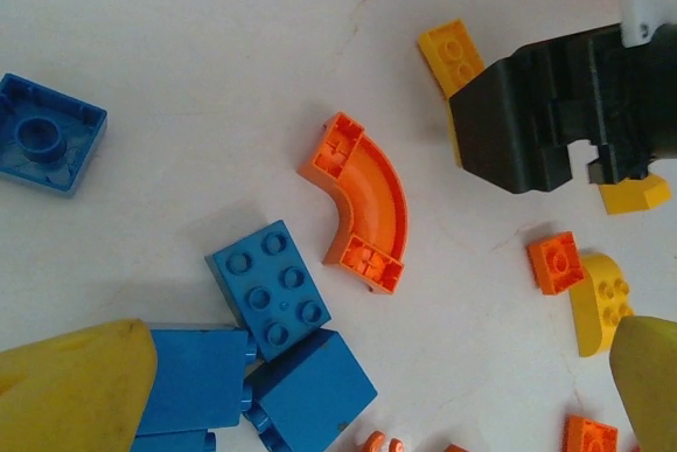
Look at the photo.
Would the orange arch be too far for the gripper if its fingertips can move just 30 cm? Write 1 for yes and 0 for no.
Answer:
0
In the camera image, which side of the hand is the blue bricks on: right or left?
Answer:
left
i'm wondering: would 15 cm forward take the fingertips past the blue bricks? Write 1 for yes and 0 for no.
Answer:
1
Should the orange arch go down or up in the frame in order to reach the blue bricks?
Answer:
down
